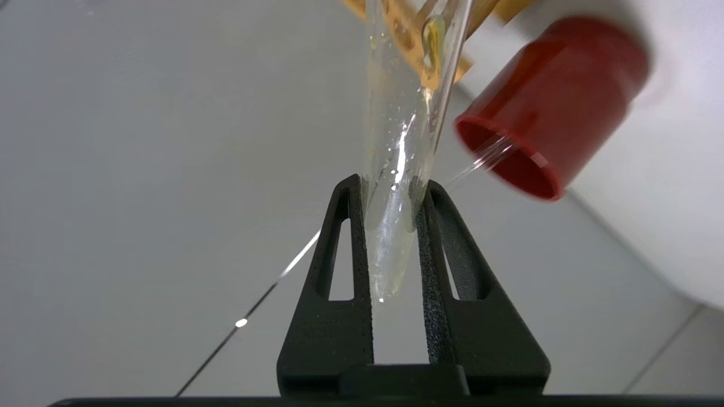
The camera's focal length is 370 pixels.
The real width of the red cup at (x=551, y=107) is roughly 7 centimeters.
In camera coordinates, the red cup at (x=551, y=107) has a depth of 20 centimeters.
